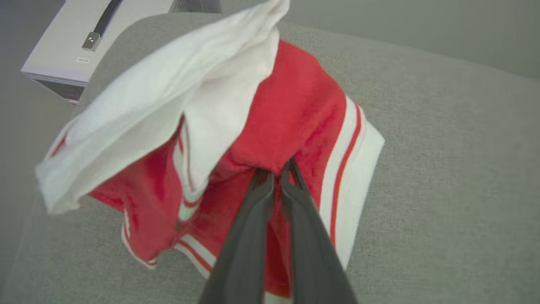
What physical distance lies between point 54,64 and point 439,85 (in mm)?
713

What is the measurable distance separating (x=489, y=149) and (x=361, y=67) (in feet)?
0.549

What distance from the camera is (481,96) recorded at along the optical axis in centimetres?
24.6

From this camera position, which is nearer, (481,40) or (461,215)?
(461,215)

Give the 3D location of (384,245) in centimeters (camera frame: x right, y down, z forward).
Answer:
(10.0, 8.7, 17.4)

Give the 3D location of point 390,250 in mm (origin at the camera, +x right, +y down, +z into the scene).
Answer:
(105, 91, 173)

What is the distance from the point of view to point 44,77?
0.427 metres

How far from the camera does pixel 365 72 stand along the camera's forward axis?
0.242 m

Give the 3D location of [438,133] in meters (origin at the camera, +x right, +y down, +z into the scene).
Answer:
(0.184, -0.012, 0.217)

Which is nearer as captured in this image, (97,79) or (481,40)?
(97,79)

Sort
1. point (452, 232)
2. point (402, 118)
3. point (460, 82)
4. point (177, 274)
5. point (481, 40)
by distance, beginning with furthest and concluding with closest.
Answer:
point (481, 40)
point (460, 82)
point (402, 118)
point (452, 232)
point (177, 274)

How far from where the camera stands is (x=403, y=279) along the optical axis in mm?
167

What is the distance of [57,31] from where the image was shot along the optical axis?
1.491 feet

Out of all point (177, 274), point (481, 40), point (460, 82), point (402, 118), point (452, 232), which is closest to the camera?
point (177, 274)

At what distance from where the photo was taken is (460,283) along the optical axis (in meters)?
0.167

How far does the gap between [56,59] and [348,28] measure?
65.4cm

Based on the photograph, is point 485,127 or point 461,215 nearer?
point 461,215

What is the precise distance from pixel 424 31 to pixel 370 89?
1.095 feet

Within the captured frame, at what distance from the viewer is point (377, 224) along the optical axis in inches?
7.06

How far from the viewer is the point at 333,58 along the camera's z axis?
24.7cm

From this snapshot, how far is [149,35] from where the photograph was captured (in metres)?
0.261

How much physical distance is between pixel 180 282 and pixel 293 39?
276 millimetres

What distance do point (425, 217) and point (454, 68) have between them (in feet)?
0.693
